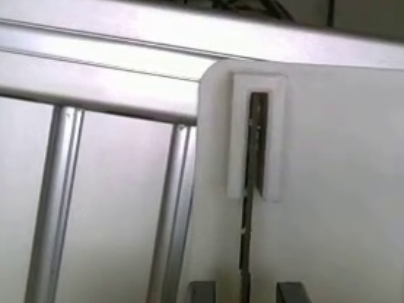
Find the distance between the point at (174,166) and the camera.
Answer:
I'd say 191 millimetres.
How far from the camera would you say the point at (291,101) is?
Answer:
I'd estimate 181 millimetres.
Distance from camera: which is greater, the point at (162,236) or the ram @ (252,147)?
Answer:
It's the point at (162,236).
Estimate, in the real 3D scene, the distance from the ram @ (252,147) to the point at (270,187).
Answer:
Close to 12 millimetres.
